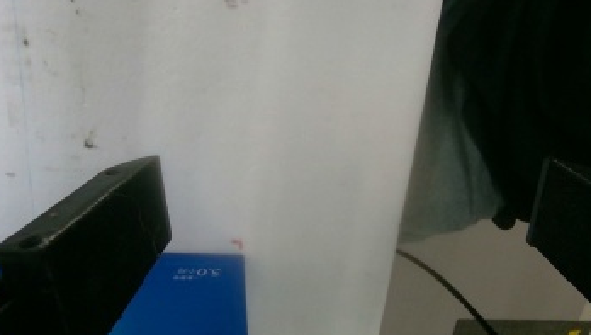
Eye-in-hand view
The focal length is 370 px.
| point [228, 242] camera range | 31.2 cm |
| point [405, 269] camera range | 103.4 cm |
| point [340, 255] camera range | 33.4 cm |
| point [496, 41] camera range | 34.8 cm |
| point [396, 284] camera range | 104.9 cm |
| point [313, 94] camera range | 28.6 cm |
